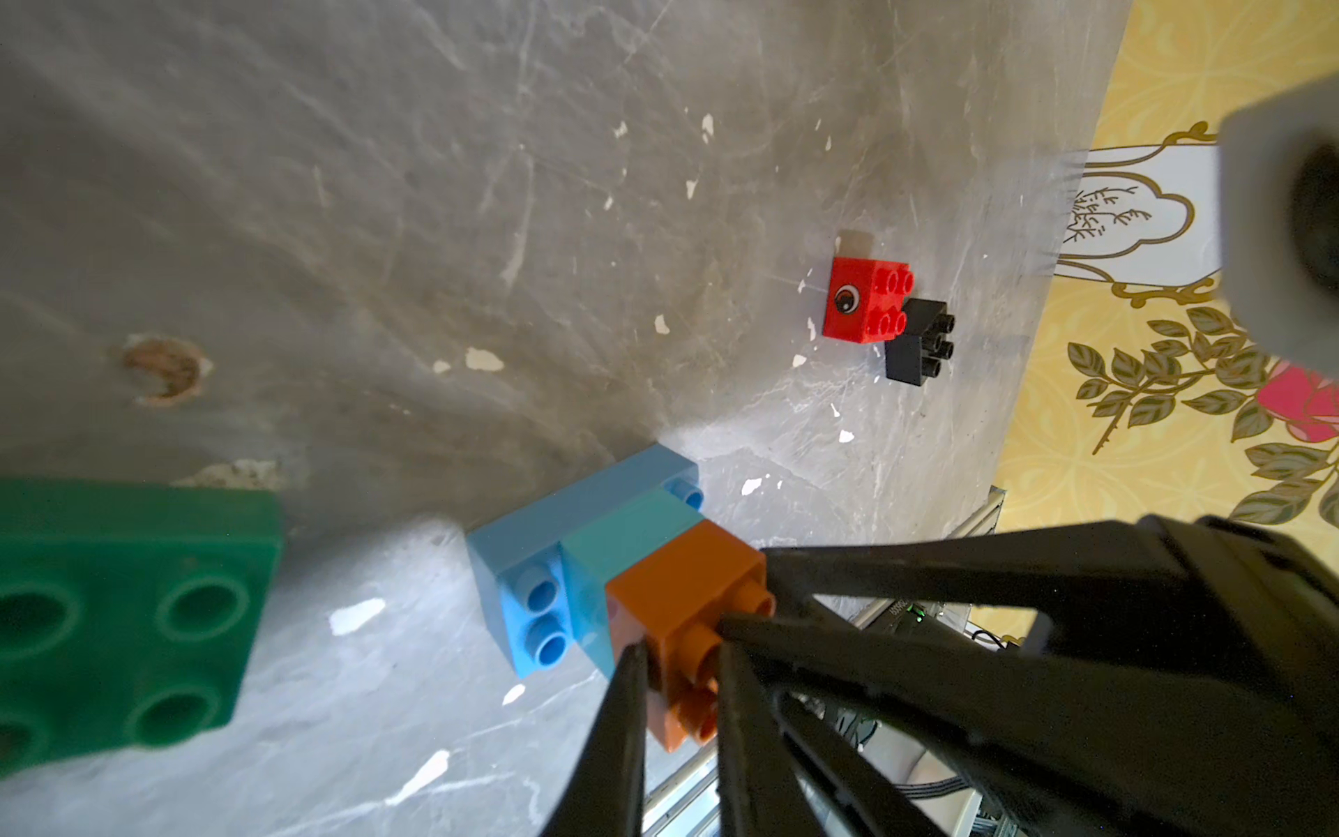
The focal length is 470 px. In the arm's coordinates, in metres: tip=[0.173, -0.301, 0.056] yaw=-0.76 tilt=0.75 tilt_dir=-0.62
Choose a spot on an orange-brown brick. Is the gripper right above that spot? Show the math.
Orange-brown brick: at (699, 579)
Spot straight below the gripper: (673, 670)
Offset right in the image: about 0.013 m
Offset up in the image: about 0.011 m
Image right, in the arm's axes = (cos(yaw), sin(yaw)) = (cos(-0.76), sin(-0.76)) = (0.725, -0.689)
Image up, in the arm's axes = (-sin(yaw), cos(yaw)) = (0.689, 0.725)
Move = offset right * image right + offset up * image up = 0.013 * (0.725, -0.689) + 0.011 * (0.689, 0.725) = (0.017, -0.001) m
Target = tip + move = (0.173, -0.301) + (0.017, -0.001) = (0.190, -0.302) m
Distance to move = sqrt(0.017^2 + (-0.001)^2) = 0.017 m
Lined up (within 0.02 m)? 0.017 < 0.02, so yes
